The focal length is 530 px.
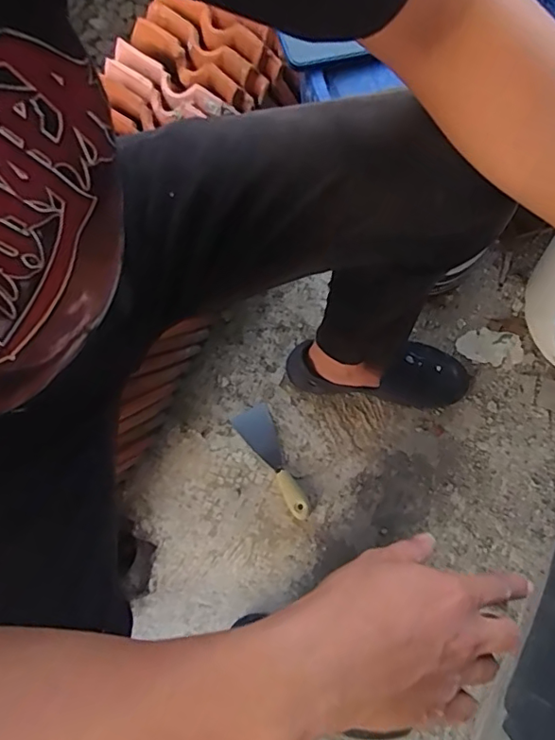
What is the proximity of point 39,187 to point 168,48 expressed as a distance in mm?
575

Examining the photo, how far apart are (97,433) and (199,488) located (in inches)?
17.19

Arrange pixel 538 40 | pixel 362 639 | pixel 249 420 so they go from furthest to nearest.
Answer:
pixel 249 420, pixel 538 40, pixel 362 639

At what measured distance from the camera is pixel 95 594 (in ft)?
1.362

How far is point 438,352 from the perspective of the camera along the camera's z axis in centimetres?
83.5

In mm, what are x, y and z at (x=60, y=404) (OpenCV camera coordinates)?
(-176, 32, 480)

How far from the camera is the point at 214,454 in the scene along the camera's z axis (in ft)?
2.933

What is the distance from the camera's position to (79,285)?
37.1cm

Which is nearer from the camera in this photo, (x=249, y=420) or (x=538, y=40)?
(x=538, y=40)

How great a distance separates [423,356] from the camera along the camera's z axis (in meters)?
0.829

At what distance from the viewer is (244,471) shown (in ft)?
2.879

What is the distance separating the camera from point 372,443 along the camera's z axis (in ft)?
2.797

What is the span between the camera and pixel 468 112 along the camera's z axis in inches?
12.64

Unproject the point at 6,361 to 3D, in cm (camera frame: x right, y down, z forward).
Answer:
(-15.2, -0.3, 33.5)

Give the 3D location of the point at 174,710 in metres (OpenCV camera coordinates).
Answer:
(-0.043, 0.153, 0.240)

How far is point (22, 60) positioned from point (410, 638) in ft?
1.045

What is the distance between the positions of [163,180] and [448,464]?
23.50 inches

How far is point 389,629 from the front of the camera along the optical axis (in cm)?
25.0

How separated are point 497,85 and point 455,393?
561mm

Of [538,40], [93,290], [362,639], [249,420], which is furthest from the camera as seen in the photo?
[249,420]

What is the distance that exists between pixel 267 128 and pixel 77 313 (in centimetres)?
21.1
